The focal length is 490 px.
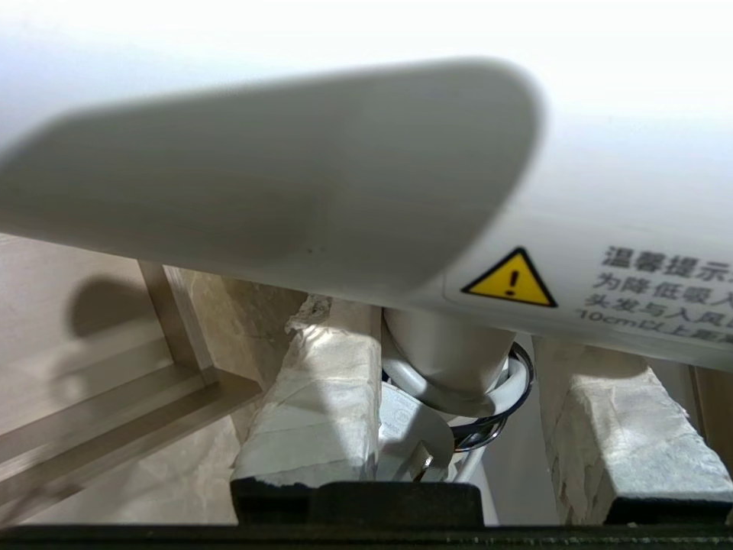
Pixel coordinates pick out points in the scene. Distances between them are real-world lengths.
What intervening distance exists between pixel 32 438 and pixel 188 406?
16.9 cm

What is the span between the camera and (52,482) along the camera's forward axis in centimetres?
51.6

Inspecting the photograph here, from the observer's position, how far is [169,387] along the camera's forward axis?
64.8 centimetres

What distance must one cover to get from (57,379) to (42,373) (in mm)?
19

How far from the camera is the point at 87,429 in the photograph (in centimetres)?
59.2

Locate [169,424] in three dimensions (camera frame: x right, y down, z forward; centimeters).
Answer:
(-22.4, 17.0, 58.3)

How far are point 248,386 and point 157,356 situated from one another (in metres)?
0.19

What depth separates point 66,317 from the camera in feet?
2.24

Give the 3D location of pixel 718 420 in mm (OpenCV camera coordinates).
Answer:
(870, 360, 1139)

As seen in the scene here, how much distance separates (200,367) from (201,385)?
0.02 meters

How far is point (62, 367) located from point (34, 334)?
5.3cm

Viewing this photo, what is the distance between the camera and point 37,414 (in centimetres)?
66.1

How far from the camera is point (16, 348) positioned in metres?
0.65

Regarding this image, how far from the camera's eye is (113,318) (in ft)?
2.35

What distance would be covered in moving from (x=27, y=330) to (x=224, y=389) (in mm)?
255

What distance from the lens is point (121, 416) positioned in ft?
2.00

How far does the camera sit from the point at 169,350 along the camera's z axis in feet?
2.49

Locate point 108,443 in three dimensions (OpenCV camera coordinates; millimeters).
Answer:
(-284, 186, 569)
